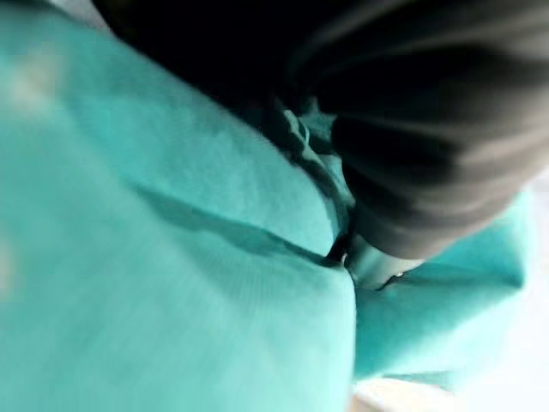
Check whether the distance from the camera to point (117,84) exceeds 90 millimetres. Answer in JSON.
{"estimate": false}

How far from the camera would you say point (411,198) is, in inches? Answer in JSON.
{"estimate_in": 2.6}

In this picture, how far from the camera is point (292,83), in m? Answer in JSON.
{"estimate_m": 0.072}

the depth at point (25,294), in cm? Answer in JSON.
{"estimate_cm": 2.9}

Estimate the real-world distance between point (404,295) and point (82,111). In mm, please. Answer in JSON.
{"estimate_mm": 105}

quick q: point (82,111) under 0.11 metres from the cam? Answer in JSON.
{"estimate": true}

